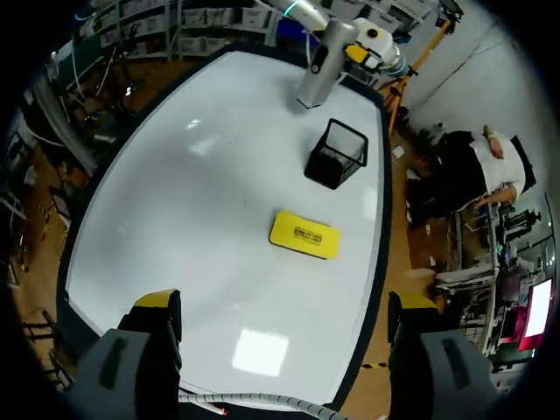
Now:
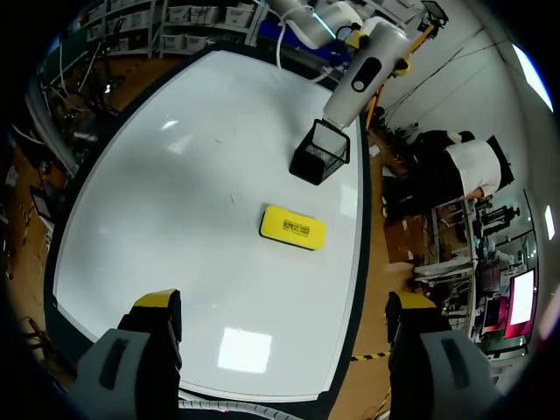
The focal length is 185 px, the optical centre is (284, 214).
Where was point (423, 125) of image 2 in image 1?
[447, 125]
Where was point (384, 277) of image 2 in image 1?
[405, 284]
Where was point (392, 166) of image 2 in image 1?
[416, 168]
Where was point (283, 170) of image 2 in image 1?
[297, 173]
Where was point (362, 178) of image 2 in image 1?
[383, 182]
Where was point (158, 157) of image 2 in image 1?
[173, 159]
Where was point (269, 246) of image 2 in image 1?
[279, 253]
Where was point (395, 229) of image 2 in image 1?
[419, 234]
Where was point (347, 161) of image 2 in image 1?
[364, 164]
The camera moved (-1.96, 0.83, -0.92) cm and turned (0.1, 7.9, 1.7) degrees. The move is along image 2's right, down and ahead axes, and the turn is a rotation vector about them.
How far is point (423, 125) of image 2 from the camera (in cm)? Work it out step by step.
Same point in image 1: (447, 125)
Lens distortion: too large to triangulate
Depth by eye: about 200.2 cm
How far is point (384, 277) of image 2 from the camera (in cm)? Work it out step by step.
Same point in image 1: (405, 284)
Lens distortion: too large to triangulate
Depth by eye: about 137.6 cm
